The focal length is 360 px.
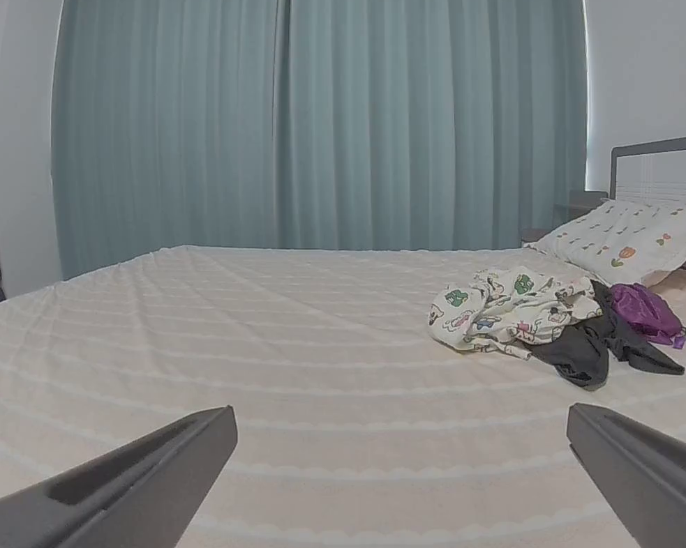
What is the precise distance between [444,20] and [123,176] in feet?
6.714

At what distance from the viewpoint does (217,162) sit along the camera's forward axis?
6.237ft

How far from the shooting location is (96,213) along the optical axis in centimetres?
214.2

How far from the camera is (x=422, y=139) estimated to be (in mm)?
1687

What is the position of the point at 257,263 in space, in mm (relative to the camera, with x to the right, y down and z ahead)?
(-306, -34, 1304)

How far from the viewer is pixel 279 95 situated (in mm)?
1741

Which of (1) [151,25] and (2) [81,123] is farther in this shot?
(2) [81,123]

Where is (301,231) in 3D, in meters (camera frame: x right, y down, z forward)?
(-0.222, -0.222, 1.900)

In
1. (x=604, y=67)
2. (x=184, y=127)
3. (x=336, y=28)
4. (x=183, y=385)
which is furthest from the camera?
(x=184, y=127)

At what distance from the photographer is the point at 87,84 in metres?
1.934

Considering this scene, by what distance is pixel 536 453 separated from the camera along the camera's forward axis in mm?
337

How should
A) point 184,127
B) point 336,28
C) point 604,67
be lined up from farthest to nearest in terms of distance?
point 184,127, point 336,28, point 604,67

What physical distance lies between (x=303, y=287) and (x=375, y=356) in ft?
1.442

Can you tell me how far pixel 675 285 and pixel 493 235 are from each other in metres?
1.048

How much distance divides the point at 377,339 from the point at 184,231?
5.688 feet

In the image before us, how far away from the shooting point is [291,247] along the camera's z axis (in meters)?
1.918

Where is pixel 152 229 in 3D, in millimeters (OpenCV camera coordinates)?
(-1154, -250, 2082)

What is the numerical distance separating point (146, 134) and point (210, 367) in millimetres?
1931

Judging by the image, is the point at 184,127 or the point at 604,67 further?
the point at 184,127

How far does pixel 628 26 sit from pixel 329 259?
1.595m

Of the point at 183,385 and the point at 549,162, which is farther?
the point at 549,162

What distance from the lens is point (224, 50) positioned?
68.51 inches

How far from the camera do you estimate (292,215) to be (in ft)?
6.163
